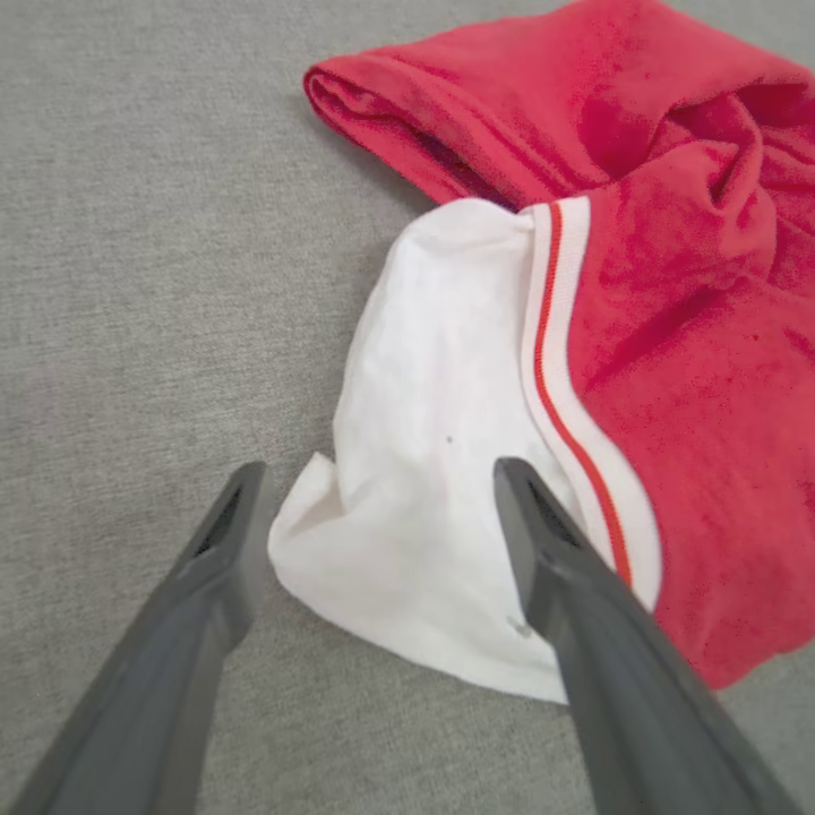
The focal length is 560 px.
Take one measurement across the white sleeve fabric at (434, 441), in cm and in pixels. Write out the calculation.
Physical size ≈ 12.1 cm
Edge pixels: (412, 661), (459, 200)
Size in pixels = sqrt((459 - 412)^2 + (661 - 200)^2) = 463 px
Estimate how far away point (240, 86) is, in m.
0.207
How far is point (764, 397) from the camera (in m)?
0.157
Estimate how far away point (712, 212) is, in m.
0.153
